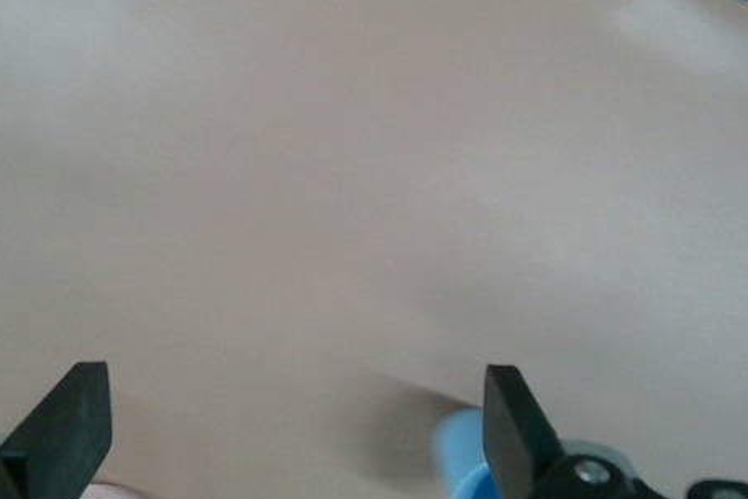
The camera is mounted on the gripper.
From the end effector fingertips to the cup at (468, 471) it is 28.8 cm.
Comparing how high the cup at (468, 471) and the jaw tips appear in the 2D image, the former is lower.
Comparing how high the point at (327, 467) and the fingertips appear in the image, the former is lower.
